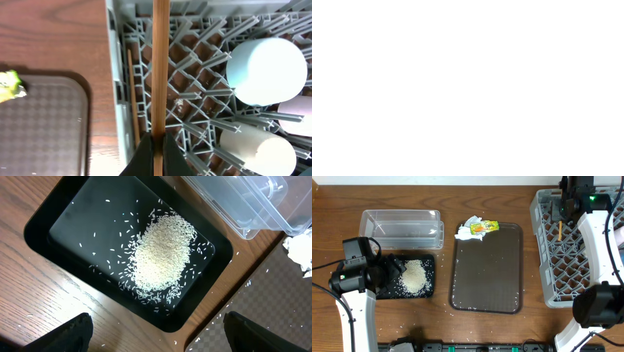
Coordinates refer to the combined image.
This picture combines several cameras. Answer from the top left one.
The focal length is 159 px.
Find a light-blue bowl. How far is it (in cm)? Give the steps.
Location: (266, 71)
Endpoints: (260, 38), (273, 103)
Size in the image = sqrt((273 - 260)^2 + (103 - 38)^2) = 66 px
Real size ≈ 10.1 cm
Depth = focal length * real size / size in the image = 159 * 10.1 / 66 = 24.3 cm
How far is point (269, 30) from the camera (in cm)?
31.2
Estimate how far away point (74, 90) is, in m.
0.284
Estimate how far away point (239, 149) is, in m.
0.240
